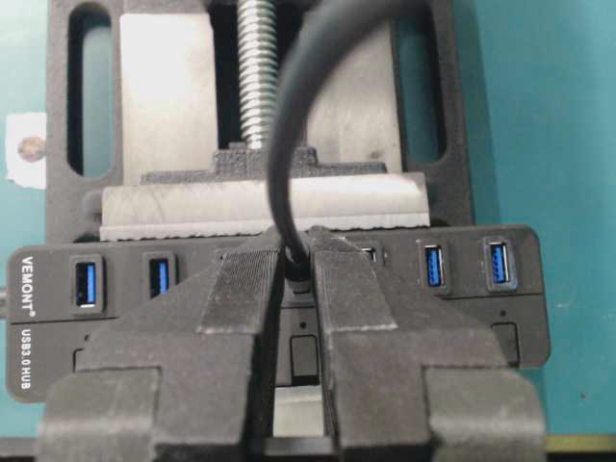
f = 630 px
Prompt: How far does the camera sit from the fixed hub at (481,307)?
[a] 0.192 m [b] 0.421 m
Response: a

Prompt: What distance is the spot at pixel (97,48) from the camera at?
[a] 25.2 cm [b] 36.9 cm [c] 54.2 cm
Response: a

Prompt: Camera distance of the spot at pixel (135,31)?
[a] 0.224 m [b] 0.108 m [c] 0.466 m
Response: a

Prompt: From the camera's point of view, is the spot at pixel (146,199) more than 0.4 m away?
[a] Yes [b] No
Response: b

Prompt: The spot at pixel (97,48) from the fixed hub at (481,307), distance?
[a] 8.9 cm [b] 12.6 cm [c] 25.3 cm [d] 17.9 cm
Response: d

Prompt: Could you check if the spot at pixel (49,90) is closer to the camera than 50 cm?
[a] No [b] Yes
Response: b

